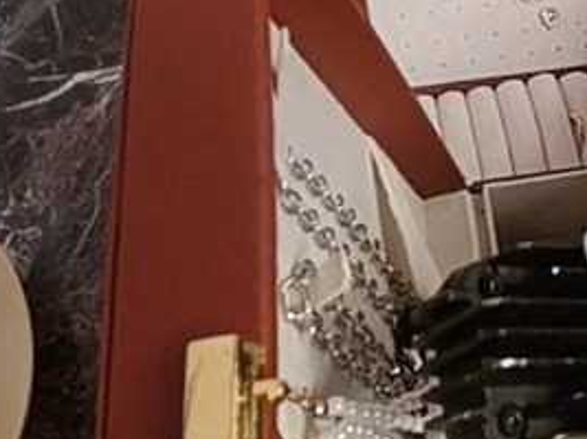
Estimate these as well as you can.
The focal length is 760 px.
Input: From the camera, how far is point column 559, row 62, in centimetres? Round it.
Output: 34 centimetres
Input: From the camera, how far is point column 3, row 198, in centimetres? Round it.
Output: 37 centimetres
Input: From the camera, how far is point column 506, row 271, in centimetres? Round it.
Output: 12 centimetres
